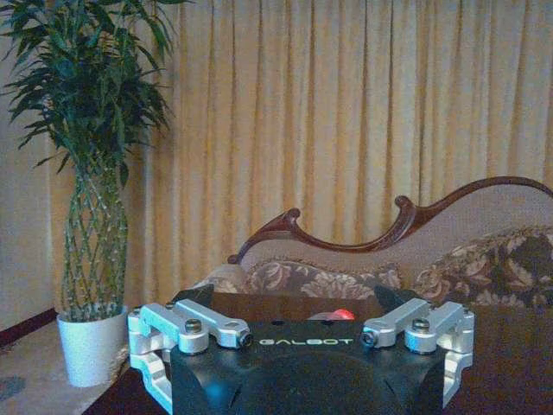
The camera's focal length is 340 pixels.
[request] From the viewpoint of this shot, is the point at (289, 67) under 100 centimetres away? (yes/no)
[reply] no
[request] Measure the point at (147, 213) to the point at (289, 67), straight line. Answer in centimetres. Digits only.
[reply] 139.9
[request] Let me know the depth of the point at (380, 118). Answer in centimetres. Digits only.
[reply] 219.8
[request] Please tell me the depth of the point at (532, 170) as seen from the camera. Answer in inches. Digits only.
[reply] 85.3
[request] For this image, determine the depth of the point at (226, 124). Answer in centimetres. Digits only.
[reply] 233.3
